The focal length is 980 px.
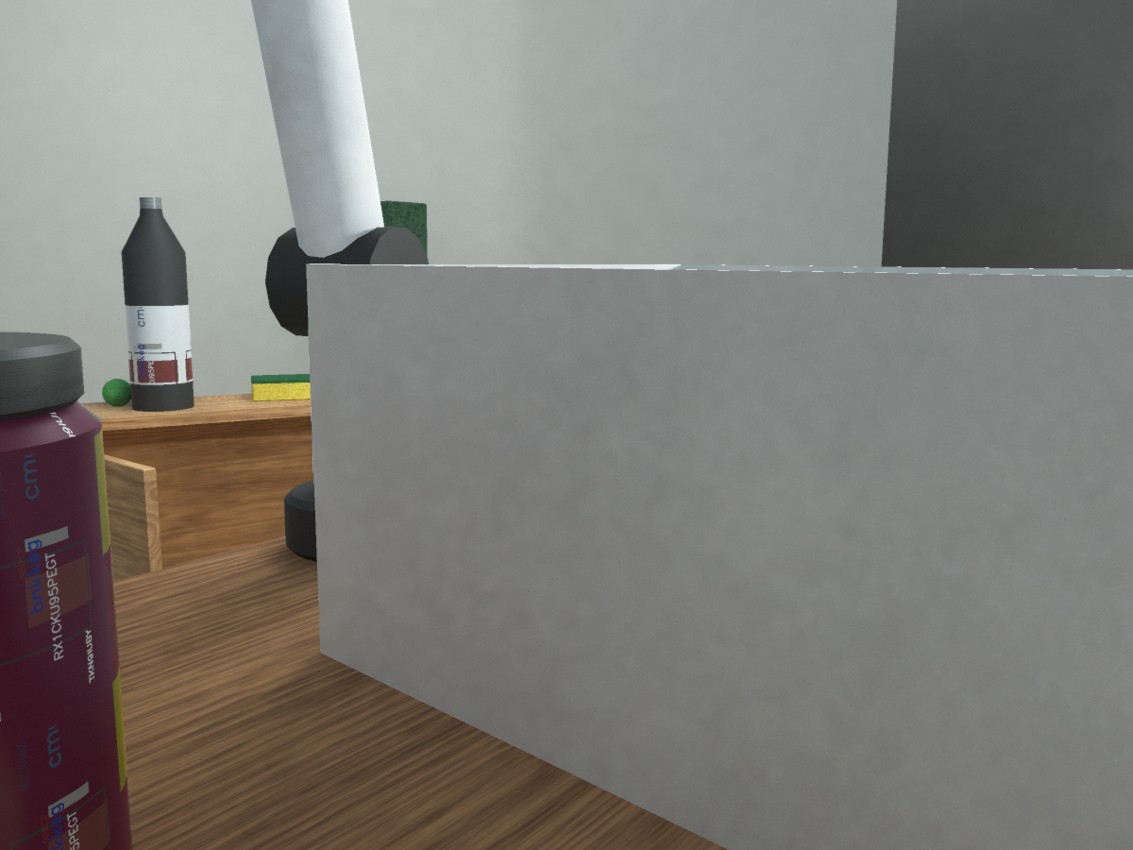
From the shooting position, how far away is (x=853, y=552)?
252 millimetres

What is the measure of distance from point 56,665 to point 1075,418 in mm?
228

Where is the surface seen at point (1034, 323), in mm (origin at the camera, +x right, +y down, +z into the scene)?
(103, -22, 216)

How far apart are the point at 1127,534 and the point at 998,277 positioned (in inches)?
2.43

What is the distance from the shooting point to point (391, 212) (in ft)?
8.589

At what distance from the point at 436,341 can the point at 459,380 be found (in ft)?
0.059

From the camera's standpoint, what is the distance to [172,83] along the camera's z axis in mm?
2551

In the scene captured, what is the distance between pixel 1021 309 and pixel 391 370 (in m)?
0.231

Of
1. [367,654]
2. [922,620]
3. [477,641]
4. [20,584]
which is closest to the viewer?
[20,584]

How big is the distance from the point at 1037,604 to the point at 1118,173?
1238 mm

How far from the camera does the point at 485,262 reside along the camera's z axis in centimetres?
306.2

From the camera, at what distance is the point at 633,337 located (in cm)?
29.3

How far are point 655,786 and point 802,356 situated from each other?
0.145 m

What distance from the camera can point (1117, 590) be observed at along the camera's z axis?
21.1 cm

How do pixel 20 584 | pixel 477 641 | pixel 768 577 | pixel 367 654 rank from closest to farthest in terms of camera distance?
pixel 20 584, pixel 768 577, pixel 477 641, pixel 367 654

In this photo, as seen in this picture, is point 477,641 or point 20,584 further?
point 477,641

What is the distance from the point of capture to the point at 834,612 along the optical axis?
258 mm

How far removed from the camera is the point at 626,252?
331.1cm

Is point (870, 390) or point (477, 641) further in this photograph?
point (477, 641)

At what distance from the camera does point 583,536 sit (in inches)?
12.48

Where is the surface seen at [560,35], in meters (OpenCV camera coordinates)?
(-0.019, -1.220, 3.073)

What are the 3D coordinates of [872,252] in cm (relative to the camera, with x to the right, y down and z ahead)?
(121.0, -68.0, 387.5)
